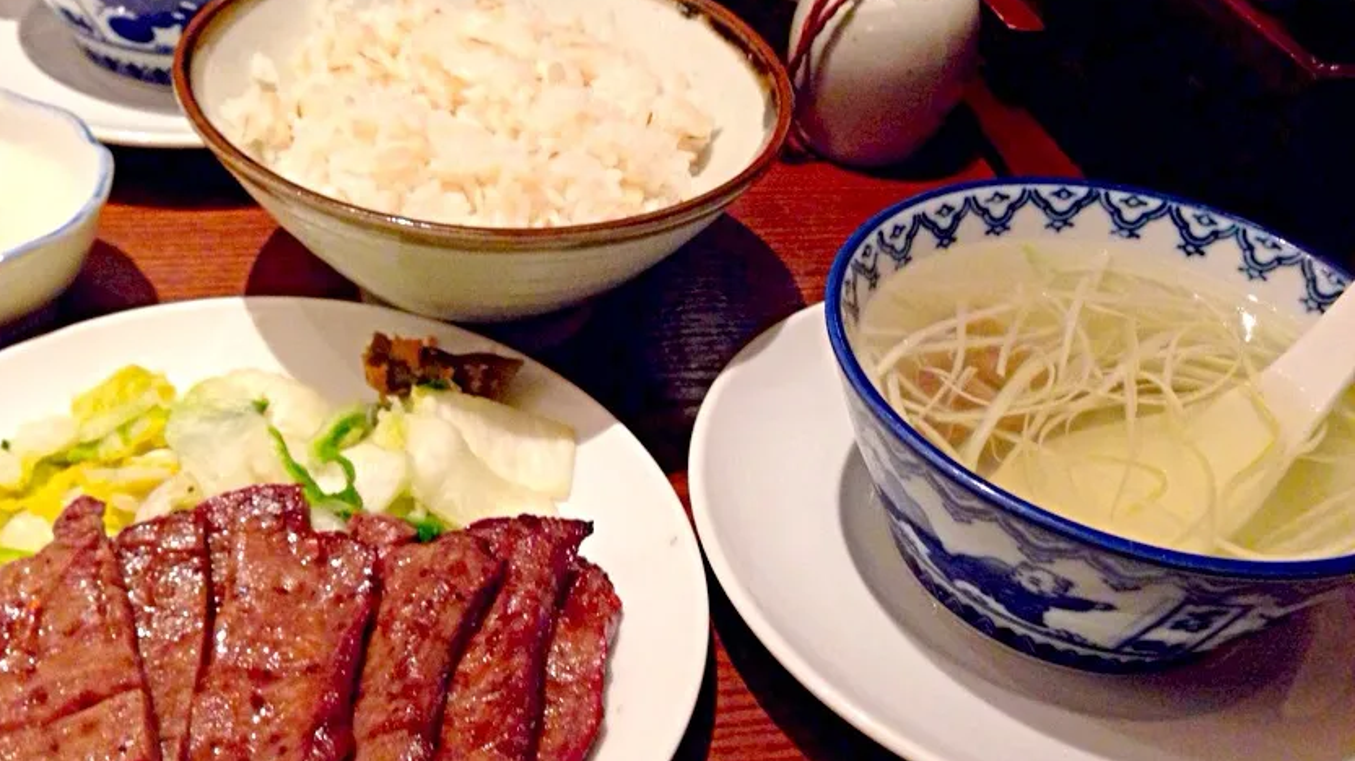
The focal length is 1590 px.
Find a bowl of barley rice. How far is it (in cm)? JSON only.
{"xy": [482, 116], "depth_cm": 40.8}
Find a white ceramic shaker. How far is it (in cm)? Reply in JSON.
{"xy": [888, 36], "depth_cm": 46.6}
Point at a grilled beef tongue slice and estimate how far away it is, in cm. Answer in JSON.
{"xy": [466, 752], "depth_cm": 30.2}
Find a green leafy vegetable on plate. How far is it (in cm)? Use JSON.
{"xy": [248, 449], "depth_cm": 35.7}
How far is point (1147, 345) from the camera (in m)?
0.36
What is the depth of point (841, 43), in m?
0.47
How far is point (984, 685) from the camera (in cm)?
33.0
